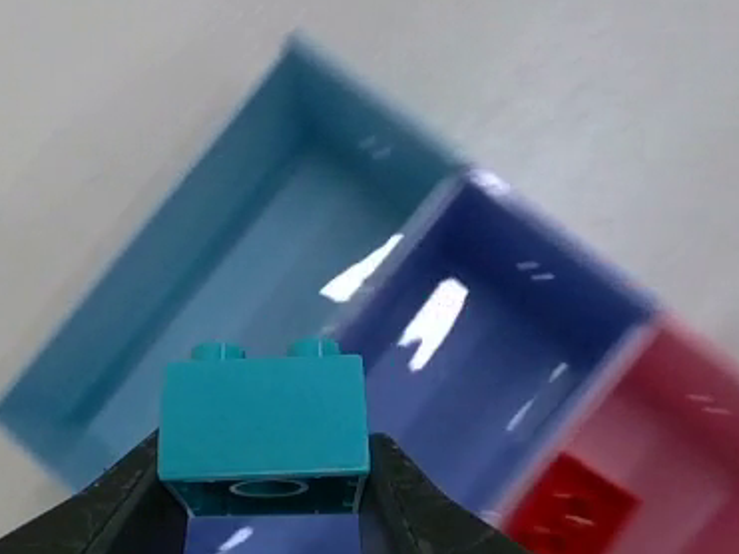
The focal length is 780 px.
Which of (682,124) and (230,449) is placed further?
(682,124)

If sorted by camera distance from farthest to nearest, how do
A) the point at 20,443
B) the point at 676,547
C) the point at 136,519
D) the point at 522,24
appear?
the point at 522,24
the point at 676,547
the point at 20,443
the point at 136,519

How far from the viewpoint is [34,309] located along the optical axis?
0.326 metres

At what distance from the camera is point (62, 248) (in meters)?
0.330

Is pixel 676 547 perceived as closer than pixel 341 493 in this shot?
No

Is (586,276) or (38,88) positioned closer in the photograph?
(586,276)

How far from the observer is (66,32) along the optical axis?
349mm

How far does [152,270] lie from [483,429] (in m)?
0.140

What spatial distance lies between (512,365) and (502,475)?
0.145 ft

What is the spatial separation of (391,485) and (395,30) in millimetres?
267

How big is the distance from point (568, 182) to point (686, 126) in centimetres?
5.0

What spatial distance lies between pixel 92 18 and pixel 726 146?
0.272 m

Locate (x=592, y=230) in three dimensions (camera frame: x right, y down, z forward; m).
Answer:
(0.087, -0.018, 0.320)

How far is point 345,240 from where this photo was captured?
0.322 metres

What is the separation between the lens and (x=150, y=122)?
339 millimetres

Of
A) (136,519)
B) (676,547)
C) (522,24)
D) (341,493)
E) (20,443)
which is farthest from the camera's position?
(522,24)

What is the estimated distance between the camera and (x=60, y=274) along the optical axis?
0.328 meters

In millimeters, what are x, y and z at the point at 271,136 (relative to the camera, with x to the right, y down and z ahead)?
(-37, -52, 296)

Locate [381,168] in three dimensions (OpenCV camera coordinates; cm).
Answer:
(0.4, -4.1, 30.7)

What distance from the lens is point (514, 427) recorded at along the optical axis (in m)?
0.303

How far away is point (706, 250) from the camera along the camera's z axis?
317 mm

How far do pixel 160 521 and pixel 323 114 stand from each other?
208 millimetres

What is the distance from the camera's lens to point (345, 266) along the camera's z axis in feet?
1.048
